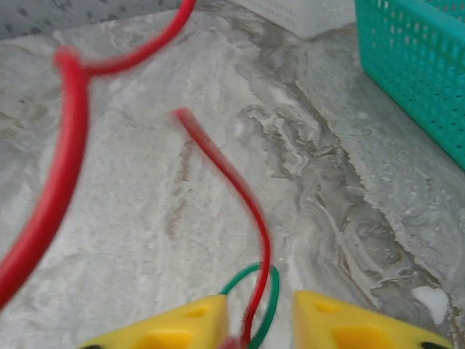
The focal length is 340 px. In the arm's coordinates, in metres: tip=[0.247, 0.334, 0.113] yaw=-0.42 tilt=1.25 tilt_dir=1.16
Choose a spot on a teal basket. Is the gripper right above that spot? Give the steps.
Teal basket: pixel (446, 40)
Where the gripper would land: below the picture
Offset right in the picture: about 0.119 m
Offset up in the picture: about 0.169 m
Picture right, in the arm's axes = (cos(yaw), sin(yaw)) = (cos(-0.42), sin(-0.42)) = (0.913, -0.408)
Picture up, in the arm's axes = (-sin(yaw), cos(yaw)) = (0.408, 0.913)
Move = offset right * picture right + offset up * picture up = 0.119 * (0.913, -0.408) + 0.169 * (0.408, 0.913) = (0.178, 0.106) m
Goal = tip + move = (0.247, 0.334) + (0.178, 0.106) = (0.425, 0.440) m
Length of the move = sqrt(0.178^2 + 0.106^2) = 0.207 m
Lined up (within 0.02 m)? 0.207 >= 0.02, so no
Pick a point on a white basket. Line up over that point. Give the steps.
White basket: pixel (310, 5)
Where the gripper would land: below the picture
Offset right in the picture: about 0.061 m
Offset up in the picture: about 0.367 m
Picture right, in the arm's axes = (cos(yaw), sin(yaw)) = (cos(-0.42), sin(-0.42)) = (0.913, -0.408)
Picture up, in the arm's axes = (-sin(yaw), cos(yaw)) = (0.408, 0.913)
Move = offset right * picture right + offset up * picture up = 0.061 * (0.913, -0.408) + 0.367 * (0.408, 0.913) = (0.205, 0.310) m
Goal = tip + move = (0.247, 0.334) + (0.205, 0.310) = (0.452, 0.644) m
Length of the move = sqrt(0.205^2 + 0.310^2) = 0.372 m
Lined up already (within 0.02 m)? 0.372 >= 0.02, so no
